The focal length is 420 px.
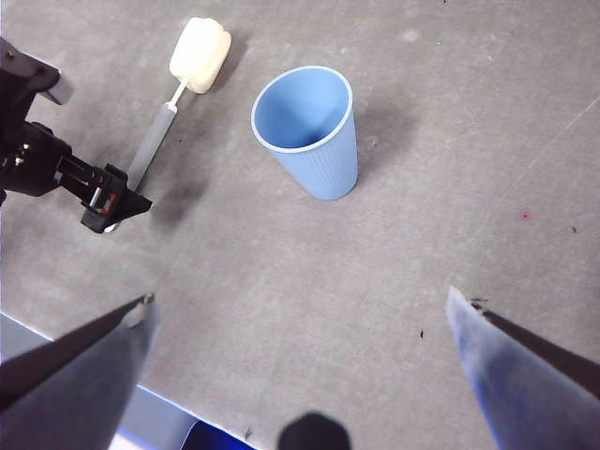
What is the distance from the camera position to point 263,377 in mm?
360

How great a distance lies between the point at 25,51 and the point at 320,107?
1.817ft

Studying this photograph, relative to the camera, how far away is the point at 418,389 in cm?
32.5

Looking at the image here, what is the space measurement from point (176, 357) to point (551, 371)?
14.03 inches

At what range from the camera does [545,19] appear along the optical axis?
0.426 meters

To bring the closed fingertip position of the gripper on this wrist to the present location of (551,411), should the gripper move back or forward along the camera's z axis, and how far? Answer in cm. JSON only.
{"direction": "back", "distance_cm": 4.5}

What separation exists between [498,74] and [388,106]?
10.8 centimetres

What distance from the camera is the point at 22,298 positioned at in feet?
1.513

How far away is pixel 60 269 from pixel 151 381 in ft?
0.579

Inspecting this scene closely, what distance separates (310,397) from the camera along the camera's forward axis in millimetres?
344

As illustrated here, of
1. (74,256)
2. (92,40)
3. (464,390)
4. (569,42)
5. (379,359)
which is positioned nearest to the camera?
(464,390)

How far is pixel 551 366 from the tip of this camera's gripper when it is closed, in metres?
0.068

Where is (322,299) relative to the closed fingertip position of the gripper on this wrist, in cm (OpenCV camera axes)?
(1.4, 4.1, 24.0)

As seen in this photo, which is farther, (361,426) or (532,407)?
(361,426)

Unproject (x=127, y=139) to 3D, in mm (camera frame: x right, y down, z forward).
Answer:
(-220, -103, 517)

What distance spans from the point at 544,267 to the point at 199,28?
425 mm

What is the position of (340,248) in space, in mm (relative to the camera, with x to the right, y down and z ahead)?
(31, 23, 388)

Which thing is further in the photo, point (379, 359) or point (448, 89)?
point (448, 89)

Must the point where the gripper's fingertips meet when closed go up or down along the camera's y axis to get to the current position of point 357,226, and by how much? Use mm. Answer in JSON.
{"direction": "up", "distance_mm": 23}

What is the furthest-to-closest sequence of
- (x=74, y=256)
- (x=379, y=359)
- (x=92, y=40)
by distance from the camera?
1. (x=92, y=40)
2. (x=74, y=256)
3. (x=379, y=359)

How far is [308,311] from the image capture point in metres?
0.373

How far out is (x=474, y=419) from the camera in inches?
12.12

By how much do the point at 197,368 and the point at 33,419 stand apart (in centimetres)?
31.9

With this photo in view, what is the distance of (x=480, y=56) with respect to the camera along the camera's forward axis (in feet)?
1.411

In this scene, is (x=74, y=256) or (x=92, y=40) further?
(x=92, y=40)

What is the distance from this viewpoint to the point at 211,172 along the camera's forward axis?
0.464 meters

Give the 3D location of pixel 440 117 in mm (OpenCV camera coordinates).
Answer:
(130, -104, 415)
